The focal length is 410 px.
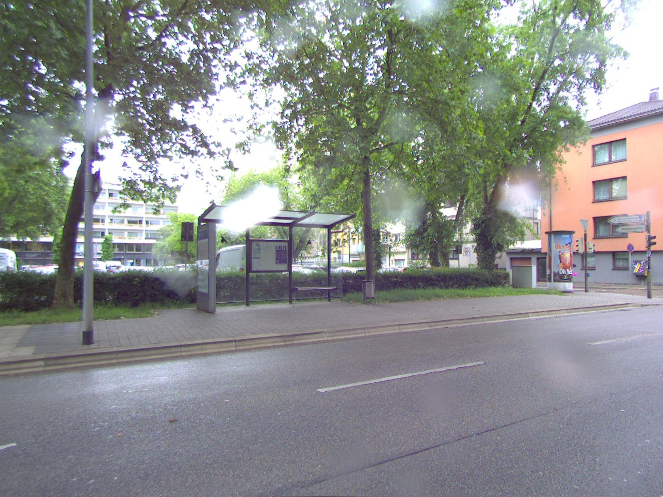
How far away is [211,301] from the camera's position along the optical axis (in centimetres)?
1288

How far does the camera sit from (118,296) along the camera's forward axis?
1253cm

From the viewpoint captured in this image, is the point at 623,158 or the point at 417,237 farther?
the point at 623,158

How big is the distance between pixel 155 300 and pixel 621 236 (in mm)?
33156

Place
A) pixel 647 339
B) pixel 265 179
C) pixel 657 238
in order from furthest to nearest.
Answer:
1. pixel 265 179
2. pixel 657 238
3. pixel 647 339

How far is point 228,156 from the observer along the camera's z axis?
13962mm

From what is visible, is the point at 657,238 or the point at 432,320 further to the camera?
the point at 657,238

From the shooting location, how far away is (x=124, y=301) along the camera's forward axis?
12.5 meters

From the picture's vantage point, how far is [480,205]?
70.3 feet

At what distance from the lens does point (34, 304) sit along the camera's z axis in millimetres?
11325

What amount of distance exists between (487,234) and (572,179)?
697 inches

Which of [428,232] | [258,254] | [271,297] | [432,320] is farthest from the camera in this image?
[428,232]

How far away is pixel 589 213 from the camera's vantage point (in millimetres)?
33022

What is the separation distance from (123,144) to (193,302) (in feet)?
23.0

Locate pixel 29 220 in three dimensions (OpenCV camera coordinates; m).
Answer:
(-38.16, -3.40, 51.02)

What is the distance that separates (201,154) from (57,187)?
47763 mm

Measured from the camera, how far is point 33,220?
1993 inches

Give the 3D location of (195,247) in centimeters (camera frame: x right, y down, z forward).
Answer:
(-390, -2, 1167)

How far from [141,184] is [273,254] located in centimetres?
636

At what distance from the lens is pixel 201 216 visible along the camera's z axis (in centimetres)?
1208

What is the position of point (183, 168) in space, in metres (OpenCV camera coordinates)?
(-4.25, -2.21, 11.69)

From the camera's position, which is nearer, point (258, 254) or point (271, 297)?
point (258, 254)

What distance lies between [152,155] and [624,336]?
14362 millimetres
